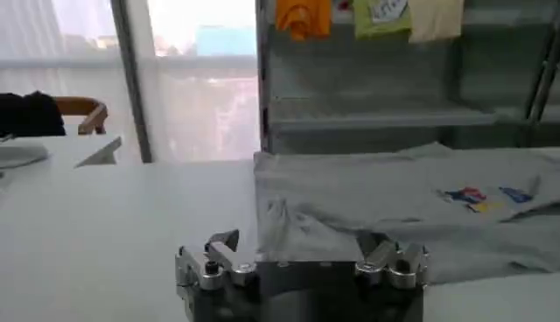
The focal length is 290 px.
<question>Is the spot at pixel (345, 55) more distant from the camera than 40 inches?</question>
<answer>yep</answer>
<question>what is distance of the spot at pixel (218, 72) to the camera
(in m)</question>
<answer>The depth of the spot at pixel (218, 72) is 1.55 meters.</answer>
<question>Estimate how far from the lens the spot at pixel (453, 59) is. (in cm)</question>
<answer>The spot at pixel (453, 59) lies at roughly 138 centimeters from the camera.</answer>
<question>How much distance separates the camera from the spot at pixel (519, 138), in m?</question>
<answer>In this image, the depth of the spot at pixel (519, 138) is roughly 1.06 meters.</answer>
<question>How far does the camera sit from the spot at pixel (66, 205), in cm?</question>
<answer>From where the picture was taken, the spot at pixel (66, 205) is about 39 centimeters away.</answer>
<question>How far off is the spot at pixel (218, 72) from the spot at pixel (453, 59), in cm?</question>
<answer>The distance from the spot at pixel (453, 59) to the spot at pixel (218, 72) is 118 centimeters.</answer>
